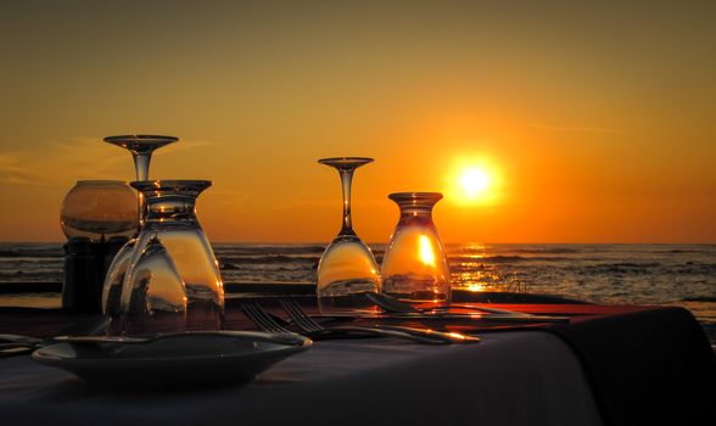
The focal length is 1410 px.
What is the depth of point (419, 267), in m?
1.348
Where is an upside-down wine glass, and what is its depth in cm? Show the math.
Location: (141, 172)
Opposite edges: (110, 315), (144, 135)
Size in the image = √((144 − 110)² + (315 − 135)²) = 183 px
True size ≈ 16.7 cm
Depth = focal length × true size / size in the image = 1410 × 16.7 / 183 = 128.7 cm
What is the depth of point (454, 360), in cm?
95.7
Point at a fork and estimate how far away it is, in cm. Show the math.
Location: (326, 334)
Opposite edges: (244, 312), (446, 343)
Size in the image = √((446 − 244)² + (343 − 312)²) = 204 px
True size ≈ 16.7 cm
Depth = focal length × true size / size in the image = 1410 × 16.7 / 204 = 115.4 cm
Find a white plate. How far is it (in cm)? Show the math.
Location: (173, 358)
Opposite edges: (37, 360), (309, 346)
Size in the image = √((309 − 37)² + (360 − 346)²) = 272 px
True size ≈ 15.6 cm
Depth = focal length × true size / size in the image = 1410 × 15.6 / 272 = 80.9 cm
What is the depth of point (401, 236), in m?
1.349
